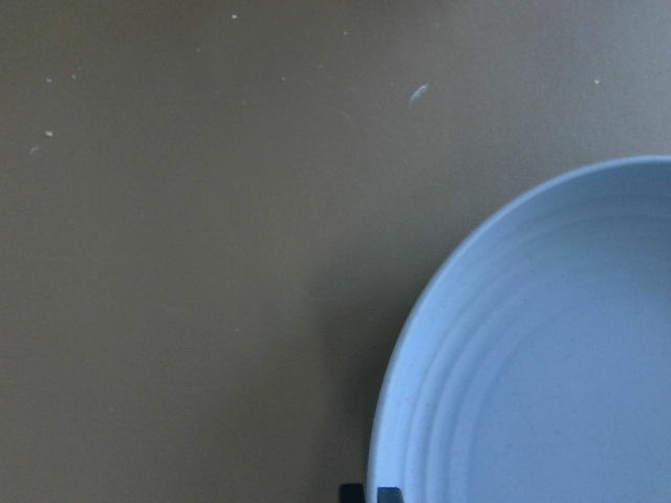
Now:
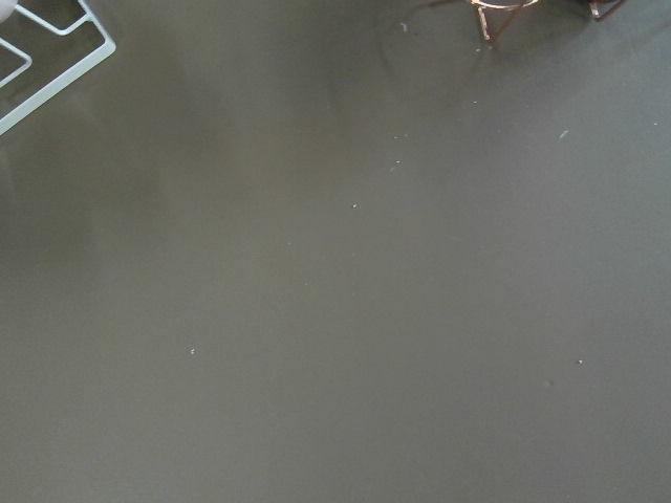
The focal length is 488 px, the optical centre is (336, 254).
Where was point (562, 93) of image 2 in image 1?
[408, 17]
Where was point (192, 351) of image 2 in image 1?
out of view
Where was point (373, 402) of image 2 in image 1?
out of view
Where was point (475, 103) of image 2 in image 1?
[228, 23]
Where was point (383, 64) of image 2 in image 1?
out of view
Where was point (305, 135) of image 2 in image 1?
out of view
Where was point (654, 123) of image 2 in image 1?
[586, 83]
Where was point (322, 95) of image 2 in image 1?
out of view
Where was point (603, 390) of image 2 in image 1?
out of view
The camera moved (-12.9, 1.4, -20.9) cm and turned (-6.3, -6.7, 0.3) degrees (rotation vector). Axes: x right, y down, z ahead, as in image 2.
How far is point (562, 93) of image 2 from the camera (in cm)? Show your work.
In image 1: (408, 17)
Lens distortion: small
Without the rotation = (408, 17) rotated by (6.3, 6.7, -0.3) degrees = (473, -61)
Disparity in y = -61 - 93 = -154 px
Pixels from centre = -61 - 254 = -315 px
Depth = (focal length * move down - pixels from centre * move ahead) / disparity = (488 * 1.4 - (-315) * (-20.9)) / (-154) = (683.2 - 6583.5) / (-154) = -5900.3 / (-154) = 38.3 cm
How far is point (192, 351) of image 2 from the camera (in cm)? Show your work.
In image 1: out of view, so can't triangulate
Estimated depth ≈ 38.4 cm
